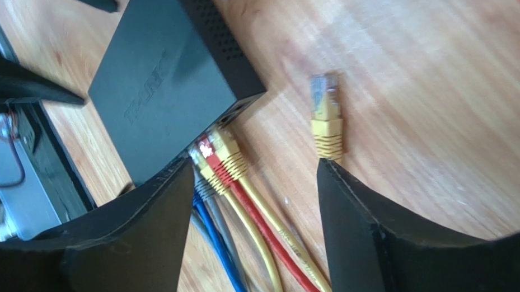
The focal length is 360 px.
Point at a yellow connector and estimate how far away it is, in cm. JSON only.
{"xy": [326, 123], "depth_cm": 17.4}
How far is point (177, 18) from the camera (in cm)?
20.4
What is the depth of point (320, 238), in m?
0.21
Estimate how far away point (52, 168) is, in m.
0.53
